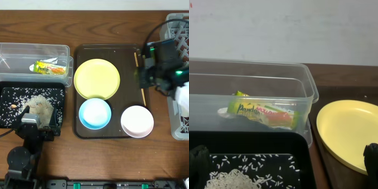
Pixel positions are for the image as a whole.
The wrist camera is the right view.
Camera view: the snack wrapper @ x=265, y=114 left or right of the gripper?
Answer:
Left
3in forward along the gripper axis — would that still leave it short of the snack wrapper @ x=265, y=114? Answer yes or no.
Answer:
Yes
